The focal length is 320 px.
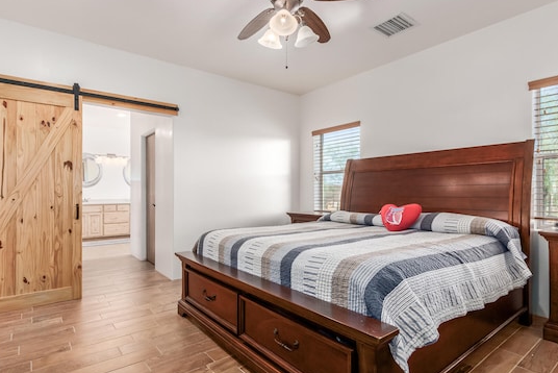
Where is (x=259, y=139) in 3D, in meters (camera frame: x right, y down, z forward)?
(-0.30, -0.73, 5.00)

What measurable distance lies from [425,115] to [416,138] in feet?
0.90

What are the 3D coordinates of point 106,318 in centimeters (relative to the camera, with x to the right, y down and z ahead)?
(-155, 119, 284)

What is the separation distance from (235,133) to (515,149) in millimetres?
3326

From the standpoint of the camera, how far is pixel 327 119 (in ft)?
16.6

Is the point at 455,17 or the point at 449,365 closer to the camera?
the point at 449,365

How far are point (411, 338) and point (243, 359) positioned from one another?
3.88 feet

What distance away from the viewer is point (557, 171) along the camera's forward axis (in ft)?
9.47

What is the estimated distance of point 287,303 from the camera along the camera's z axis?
5.68 ft

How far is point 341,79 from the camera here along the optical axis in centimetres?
478

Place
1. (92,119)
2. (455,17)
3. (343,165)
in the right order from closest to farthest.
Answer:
1. (455,17)
2. (343,165)
3. (92,119)

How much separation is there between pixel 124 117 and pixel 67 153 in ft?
12.6

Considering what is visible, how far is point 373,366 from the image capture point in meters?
1.35

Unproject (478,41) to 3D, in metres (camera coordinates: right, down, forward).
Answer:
(2.05, -1.49, 3.35)

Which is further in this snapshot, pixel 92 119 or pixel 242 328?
pixel 92 119

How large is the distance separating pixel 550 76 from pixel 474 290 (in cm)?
222

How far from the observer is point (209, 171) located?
444 centimetres

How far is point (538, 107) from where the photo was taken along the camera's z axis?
9.82ft

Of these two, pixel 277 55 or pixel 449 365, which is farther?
pixel 277 55

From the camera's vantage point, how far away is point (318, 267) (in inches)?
71.0

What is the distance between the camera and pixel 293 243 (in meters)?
2.21

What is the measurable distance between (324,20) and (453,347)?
2.87 metres

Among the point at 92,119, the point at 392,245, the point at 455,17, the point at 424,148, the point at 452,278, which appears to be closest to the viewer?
the point at 452,278
